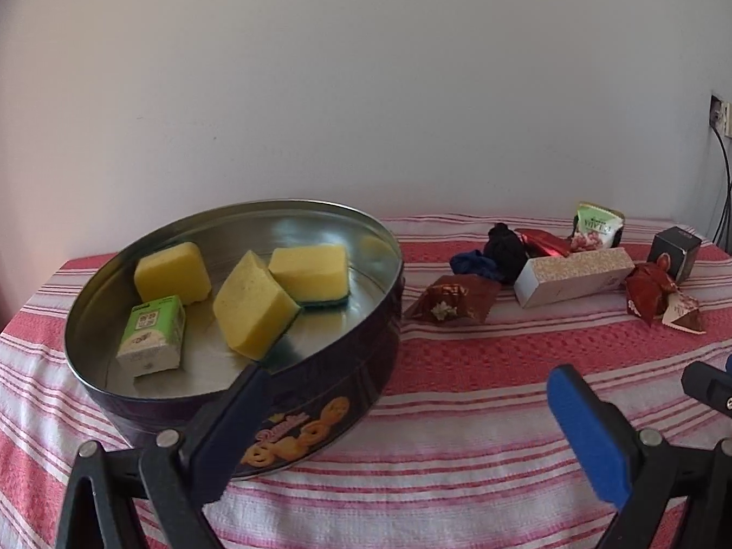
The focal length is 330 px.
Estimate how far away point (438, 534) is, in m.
0.121
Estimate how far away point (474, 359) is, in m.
0.229
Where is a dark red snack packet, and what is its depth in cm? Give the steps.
Position in the image: (452, 296)
Opposite edges: (417, 299), (495, 298)
Size in the image = √((495 − 417)² + (299 − 298)²) = 78 px
True size ≈ 6.1 cm
Distance from the camera = focal length × true size ÷ size in the image = 330 × 6.1 ÷ 78 = 25.8 cm
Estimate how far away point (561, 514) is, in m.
0.123
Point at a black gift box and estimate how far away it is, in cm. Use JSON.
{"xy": [675, 243], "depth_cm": 28.9}
